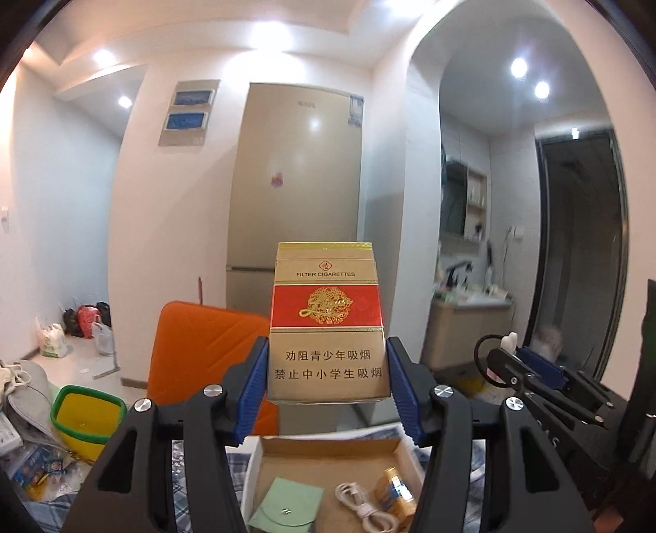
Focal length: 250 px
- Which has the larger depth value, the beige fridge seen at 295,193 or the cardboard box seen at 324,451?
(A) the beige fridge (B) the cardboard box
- (A) the beige fridge
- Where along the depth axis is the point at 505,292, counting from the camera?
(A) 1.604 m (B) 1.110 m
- (A) 1.604 m
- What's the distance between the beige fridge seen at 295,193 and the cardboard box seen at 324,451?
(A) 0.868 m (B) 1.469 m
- (A) 0.868 m
